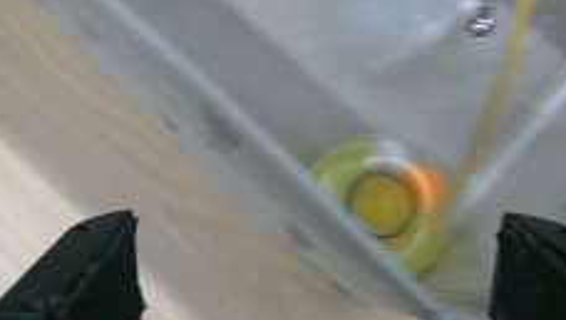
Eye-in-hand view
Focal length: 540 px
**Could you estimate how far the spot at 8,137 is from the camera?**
I'd estimate 14.4 in.

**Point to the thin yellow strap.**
507,65

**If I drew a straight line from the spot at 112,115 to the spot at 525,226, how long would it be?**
Just about 12.7 in.

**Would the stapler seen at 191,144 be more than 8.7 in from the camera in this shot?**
I can't find the stapler in this picture.

